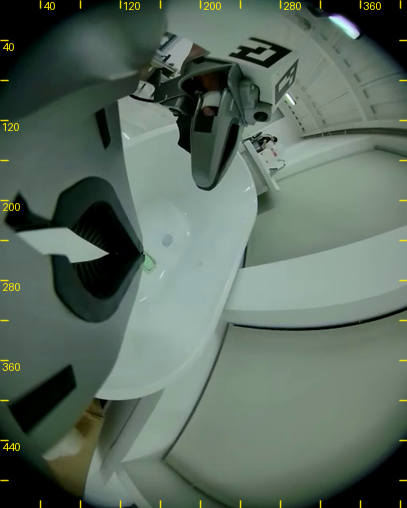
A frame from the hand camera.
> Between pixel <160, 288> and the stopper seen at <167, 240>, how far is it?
0.297 metres
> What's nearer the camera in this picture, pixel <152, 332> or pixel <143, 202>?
pixel <152, 332>
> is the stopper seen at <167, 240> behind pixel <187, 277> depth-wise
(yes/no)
yes
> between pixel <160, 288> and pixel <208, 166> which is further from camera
pixel <160, 288>
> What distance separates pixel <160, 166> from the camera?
0.627 metres
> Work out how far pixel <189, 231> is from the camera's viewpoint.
0.866 metres
